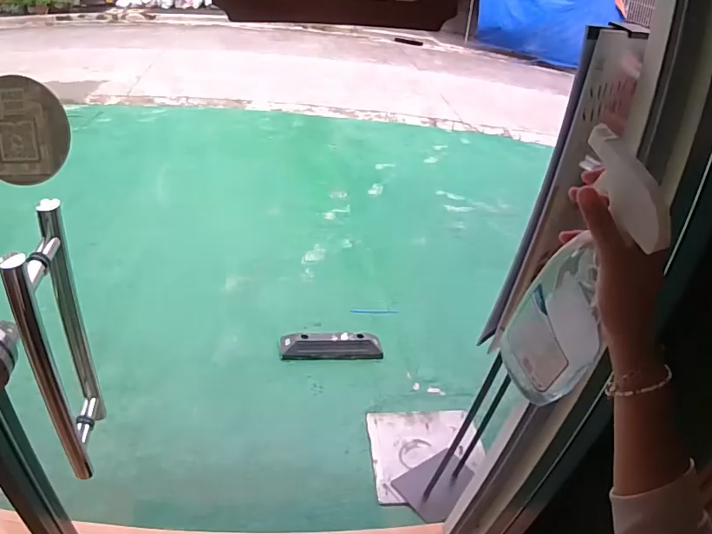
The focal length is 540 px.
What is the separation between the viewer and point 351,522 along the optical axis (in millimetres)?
1692

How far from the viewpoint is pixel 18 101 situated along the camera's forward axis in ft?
1.415

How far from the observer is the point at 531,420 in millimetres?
1151

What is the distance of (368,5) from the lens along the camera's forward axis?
42.3 centimetres

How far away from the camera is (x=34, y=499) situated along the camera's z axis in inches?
31.83

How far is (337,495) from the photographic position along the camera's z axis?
179.8 centimetres

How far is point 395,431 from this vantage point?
210.9 centimetres

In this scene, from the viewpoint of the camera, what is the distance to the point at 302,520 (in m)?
1.659
